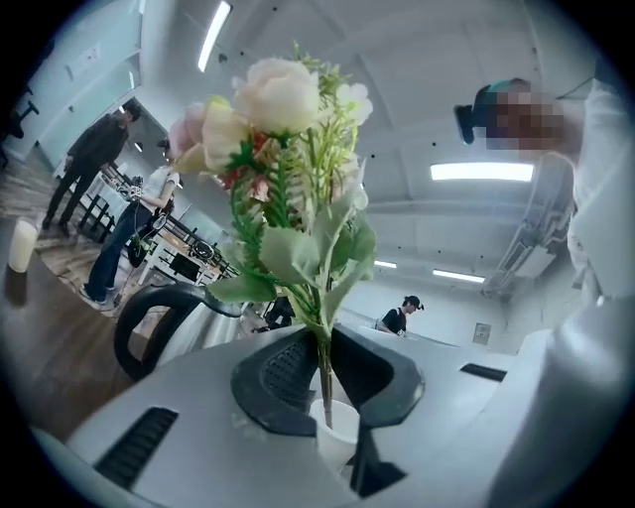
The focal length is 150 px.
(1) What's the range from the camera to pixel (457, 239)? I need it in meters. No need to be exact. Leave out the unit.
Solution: 2.59
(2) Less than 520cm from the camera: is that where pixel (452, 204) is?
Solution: Yes.
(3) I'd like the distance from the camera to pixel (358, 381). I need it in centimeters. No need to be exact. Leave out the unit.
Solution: 7
